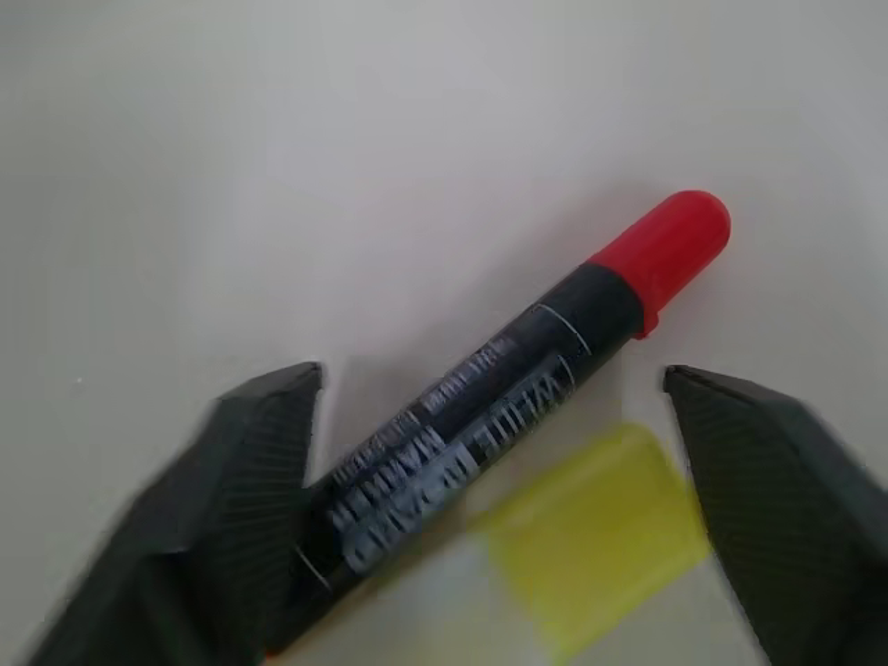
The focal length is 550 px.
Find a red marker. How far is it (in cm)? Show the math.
Pixel: (519, 368)
Edge pixels: (449, 373), (512, 445)
Span in pixels = √((512 - 449)² + (445 - 373)²) = 96 px
Real span ≈ 1.8 cm
Depth = focal length × real span / span in pixels = 550 × 1.8 / 96 = 10.3 cm
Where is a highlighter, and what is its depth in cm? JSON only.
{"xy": [598, 536], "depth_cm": 10.2}
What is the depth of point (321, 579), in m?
0.090
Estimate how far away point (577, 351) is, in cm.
10.4
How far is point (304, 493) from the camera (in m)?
0.088
